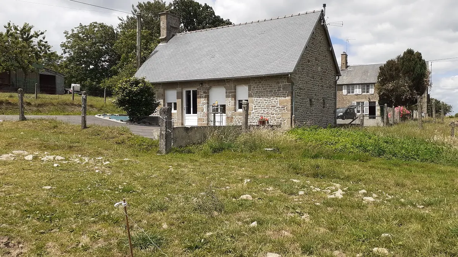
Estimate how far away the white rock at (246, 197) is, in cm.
518.0
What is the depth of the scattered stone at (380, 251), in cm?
323.2
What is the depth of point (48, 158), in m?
7.633
